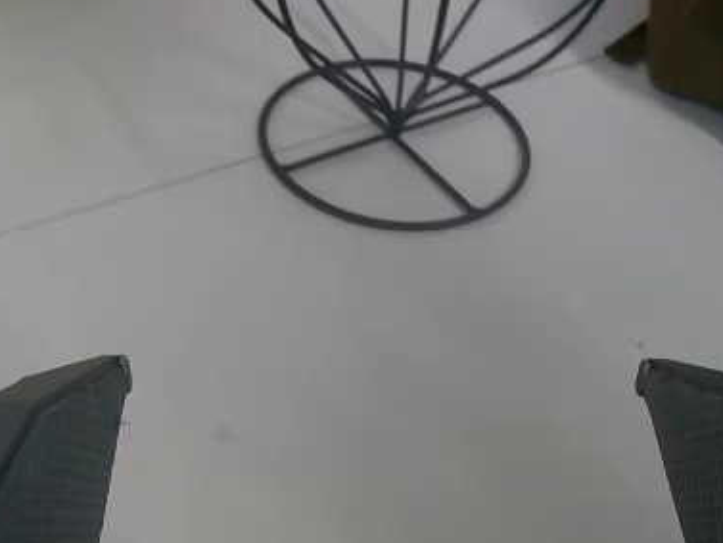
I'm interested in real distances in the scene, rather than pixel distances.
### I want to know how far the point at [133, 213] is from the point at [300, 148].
8.2 centimetres

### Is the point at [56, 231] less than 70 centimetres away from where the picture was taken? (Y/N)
Y

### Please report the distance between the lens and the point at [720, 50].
38.2 centimetres

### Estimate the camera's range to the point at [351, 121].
36.0 centimetres

